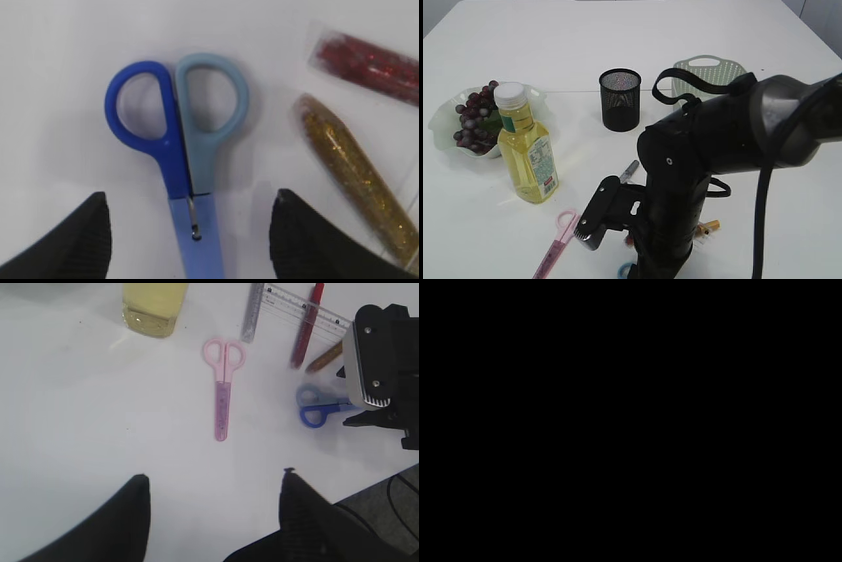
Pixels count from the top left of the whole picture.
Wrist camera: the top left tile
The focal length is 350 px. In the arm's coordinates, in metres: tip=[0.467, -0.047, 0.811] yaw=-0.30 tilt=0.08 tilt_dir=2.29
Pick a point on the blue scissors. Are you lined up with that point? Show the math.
Blue scissors: pixel (180, 155)
Going straight down, the gripper lands at: (190, 176)
Error right in the picture ≈ -0.004 m
Error up in the picture ≈ 0.008 m
Picture right, in the arm's axes = (cos(yaw), sin(yaw)) = (cos(-0.30), sin(-0.30)) = (0.955, -0.296)
Picture up, in the arm's axes = (-sin(yaw), cos(yaw)) = (0.296, 0.955)
Move = error right · picture right + error up · picture up = -0.004 · (0.955, -0.296) + 0.008 · (0.296, 0.955) = (-0.001, 0.009) m
Goal = tip + move = (0.467, -0.047) + (-0.001, 0.009) = (0.466, -0.038) m
Length of the move = √((-0.001)² + 0.009²) = 0.009 m
Lined up (within 0.02 m)? 0.009 < 0.02, so yes
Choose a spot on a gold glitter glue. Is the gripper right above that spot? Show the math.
Gold glitter glue: pixel (355, 176)
Going straight down, the gripper lands at: (190, 176)
Error right in the picture ≈ 0.060 m
Error up in the picture ≈ 0.005 m
Picture right, in the arm's axes = (cos(yaw), sin(yaw)) = (cos(-0.30), sin(-0.30)) = (0.955, -0.296)
Picture up, in the arm's axes = (-sin(yaw), cos(yaw)) = (0.296, 0.955)
Move = error right · picture right + error up · picture up = 0.060 · (0.955, -0.296) + 0.005 · (0.296, 0.955) = (0.059, -0.013) m
Goal = tip + move = (0.467, -0.047) + (0.059, -0.013) = (0.526, -0.060) m
Length of the move = √(0.059² + (-0.013)²) = 0.060 m
Lined up (within 0.02 m)? 0.060 ≥ 0.02, so no
